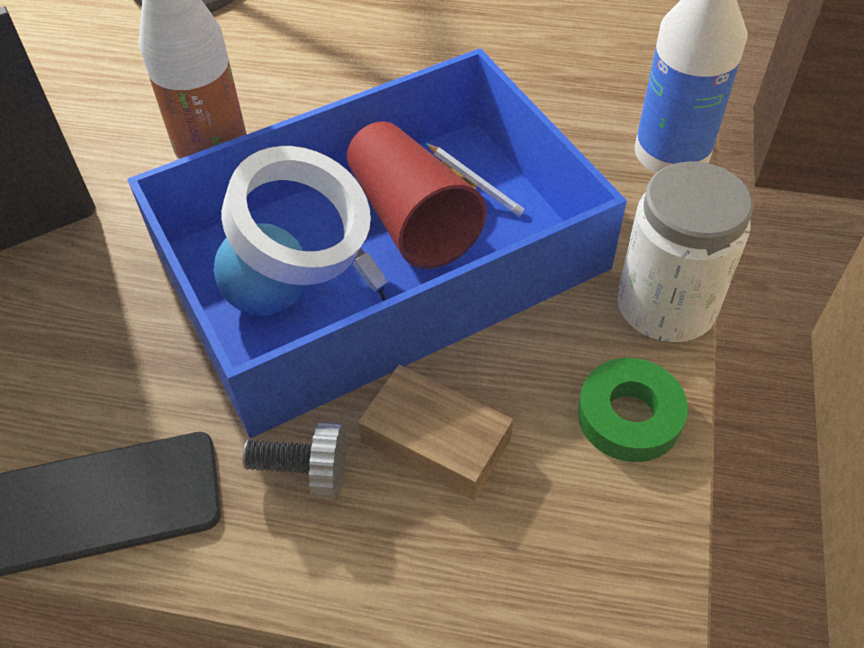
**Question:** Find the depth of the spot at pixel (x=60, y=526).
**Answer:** 57.1 cm

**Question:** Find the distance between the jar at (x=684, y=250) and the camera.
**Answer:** 57.7 cm

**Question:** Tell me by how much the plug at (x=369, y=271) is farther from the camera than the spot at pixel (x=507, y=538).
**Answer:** 10.0 cm

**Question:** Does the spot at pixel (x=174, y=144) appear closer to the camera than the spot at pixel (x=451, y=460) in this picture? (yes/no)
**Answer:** no

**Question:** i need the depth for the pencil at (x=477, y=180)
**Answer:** 72.0 cm

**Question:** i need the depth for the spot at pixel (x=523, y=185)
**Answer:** 74.9 cm

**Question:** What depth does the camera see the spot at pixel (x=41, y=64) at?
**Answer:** 86.2 cm

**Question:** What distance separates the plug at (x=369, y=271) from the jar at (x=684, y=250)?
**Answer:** 22.6 cm

